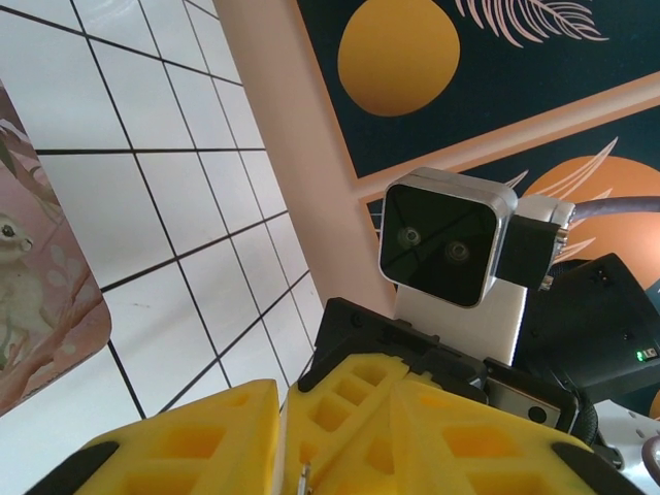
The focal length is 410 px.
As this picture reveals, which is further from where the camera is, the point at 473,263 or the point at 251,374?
the point at 251,374

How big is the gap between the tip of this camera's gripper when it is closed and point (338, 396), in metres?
0.03

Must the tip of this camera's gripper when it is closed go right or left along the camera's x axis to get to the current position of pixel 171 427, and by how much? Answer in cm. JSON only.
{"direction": "left", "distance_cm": 2.9}

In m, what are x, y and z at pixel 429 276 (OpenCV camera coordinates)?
(0.038, 0.010, 0.151)

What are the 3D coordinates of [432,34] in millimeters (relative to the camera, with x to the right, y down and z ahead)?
(152, -312, 587)

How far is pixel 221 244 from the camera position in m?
0.44

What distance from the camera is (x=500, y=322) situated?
0.505 feet

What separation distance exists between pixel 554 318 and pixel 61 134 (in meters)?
0.33

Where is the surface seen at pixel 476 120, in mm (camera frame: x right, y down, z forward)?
(220, -191, 599)

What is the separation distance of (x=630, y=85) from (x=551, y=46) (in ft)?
0.38

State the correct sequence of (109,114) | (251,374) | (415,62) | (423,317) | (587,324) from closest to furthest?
(423,317)
(587,324)
(109,114)
(251,374)
(415,62)

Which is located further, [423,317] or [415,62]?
[415,62]

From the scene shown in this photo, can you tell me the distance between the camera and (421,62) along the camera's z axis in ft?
1.97

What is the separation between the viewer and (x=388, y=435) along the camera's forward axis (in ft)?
0.37

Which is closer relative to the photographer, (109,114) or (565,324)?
(565,324)

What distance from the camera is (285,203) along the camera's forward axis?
656 millimetres

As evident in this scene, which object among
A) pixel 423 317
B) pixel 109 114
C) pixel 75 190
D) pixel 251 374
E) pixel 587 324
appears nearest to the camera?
pixel 423 317

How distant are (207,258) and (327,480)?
33.6 cm

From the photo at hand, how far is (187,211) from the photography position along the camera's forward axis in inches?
15.76

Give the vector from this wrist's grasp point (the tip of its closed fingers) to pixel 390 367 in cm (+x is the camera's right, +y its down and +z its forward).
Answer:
(2.0, 0.5, 4.3)

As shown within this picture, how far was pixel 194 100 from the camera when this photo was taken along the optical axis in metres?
0.47

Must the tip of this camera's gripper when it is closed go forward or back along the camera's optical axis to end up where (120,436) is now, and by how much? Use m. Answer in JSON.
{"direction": "back", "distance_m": 0.027}

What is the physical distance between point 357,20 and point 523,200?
1.864ft

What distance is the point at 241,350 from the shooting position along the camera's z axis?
419 millimetres

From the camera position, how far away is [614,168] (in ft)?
1.86

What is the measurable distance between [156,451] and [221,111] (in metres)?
0.52

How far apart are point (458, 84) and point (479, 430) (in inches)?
24.13
